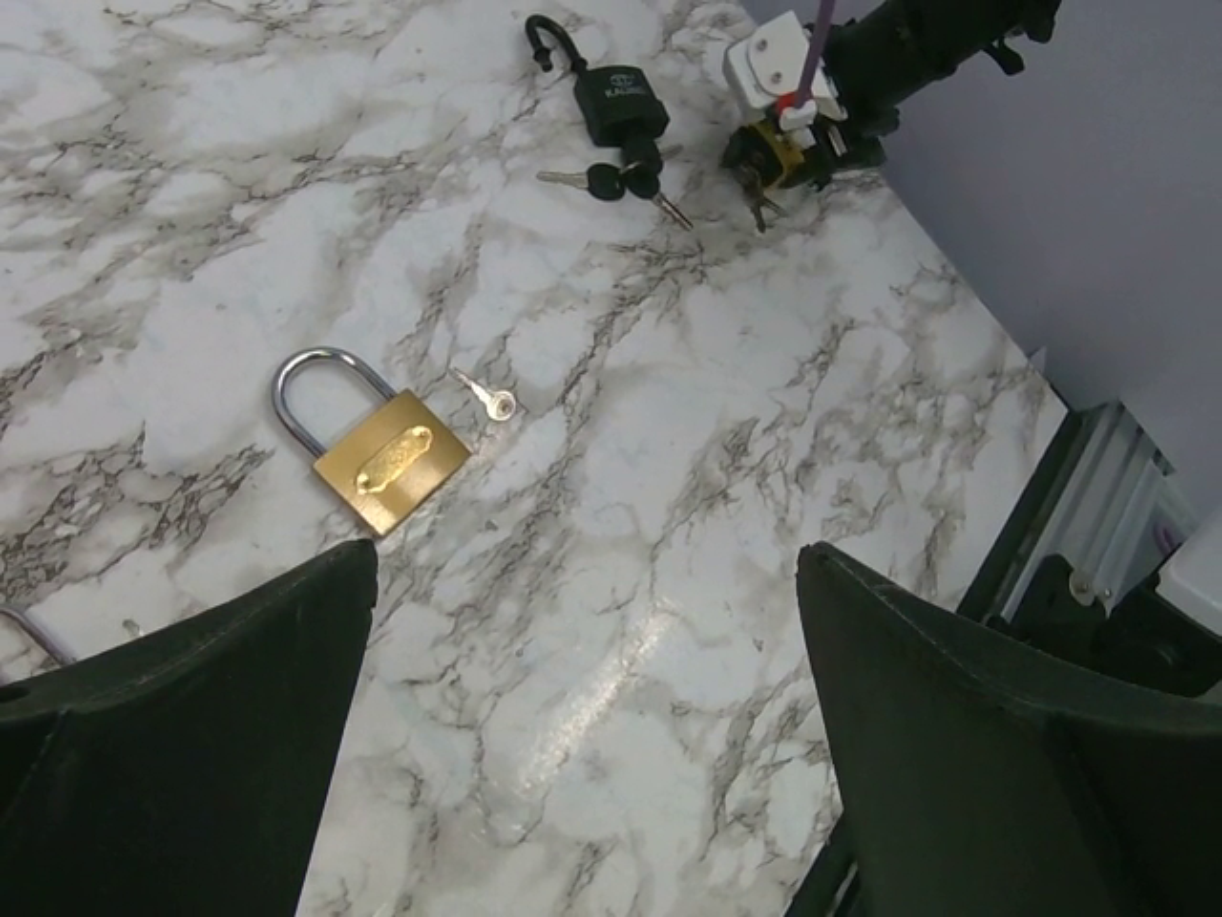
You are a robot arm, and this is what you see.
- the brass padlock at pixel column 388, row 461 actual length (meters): 0.101
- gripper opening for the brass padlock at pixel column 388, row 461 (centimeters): 5.7
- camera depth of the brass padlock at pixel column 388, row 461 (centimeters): 38.1
